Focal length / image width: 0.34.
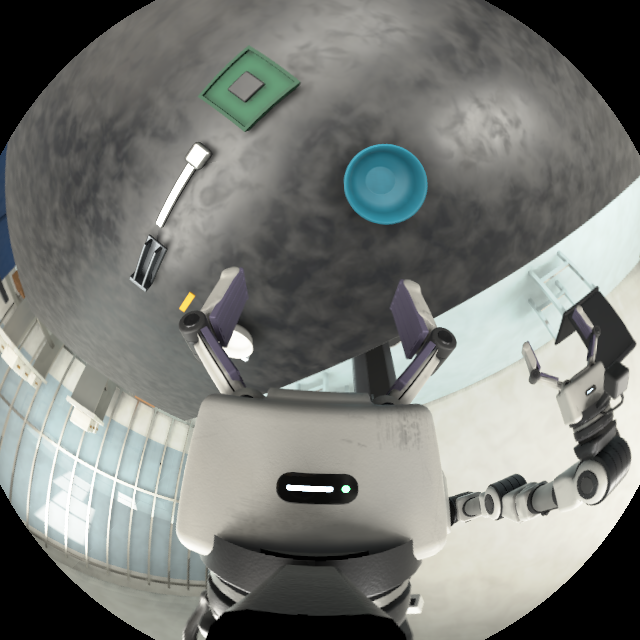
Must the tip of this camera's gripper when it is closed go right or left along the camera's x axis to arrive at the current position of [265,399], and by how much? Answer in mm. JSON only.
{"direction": "left", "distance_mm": 16}

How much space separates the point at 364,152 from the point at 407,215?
0.081m

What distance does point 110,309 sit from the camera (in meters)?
0.366

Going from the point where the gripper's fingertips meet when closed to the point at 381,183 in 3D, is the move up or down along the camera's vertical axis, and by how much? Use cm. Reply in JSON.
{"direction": "up", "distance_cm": 13.3}

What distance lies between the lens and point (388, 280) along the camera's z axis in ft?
1.015

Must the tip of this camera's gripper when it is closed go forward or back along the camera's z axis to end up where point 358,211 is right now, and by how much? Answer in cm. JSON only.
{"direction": "forward", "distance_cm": 6.7}

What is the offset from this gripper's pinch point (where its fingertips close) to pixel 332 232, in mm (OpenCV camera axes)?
(15, -90, 125)

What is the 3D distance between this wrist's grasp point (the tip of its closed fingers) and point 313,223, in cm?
15.3

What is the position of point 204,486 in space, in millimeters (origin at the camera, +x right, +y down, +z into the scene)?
(-28, 40, 36)

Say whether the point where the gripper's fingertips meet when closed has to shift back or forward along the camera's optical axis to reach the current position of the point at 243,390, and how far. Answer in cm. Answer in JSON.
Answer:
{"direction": "back", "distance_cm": 6.5}

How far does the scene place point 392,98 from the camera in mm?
133

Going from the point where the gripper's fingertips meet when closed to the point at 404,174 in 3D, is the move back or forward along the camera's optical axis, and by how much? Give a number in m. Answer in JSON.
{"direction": "forward", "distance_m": 0.054}

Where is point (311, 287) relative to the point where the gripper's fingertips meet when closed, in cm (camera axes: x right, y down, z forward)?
(-1.4, -2.8, 18.9)

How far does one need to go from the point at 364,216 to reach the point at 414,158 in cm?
8.3

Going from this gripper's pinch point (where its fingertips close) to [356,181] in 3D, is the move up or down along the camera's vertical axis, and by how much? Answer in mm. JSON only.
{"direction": "up", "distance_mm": 130}

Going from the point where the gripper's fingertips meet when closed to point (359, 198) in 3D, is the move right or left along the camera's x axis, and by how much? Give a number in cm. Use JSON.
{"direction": "right", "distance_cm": 4.3}

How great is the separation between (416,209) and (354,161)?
0.082 meters

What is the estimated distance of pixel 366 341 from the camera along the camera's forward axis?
0.412 metres

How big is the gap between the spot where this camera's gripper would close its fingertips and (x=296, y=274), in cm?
18.2

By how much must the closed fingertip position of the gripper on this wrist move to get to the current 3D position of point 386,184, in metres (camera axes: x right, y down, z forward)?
(0.075, -0.132, 0.070)
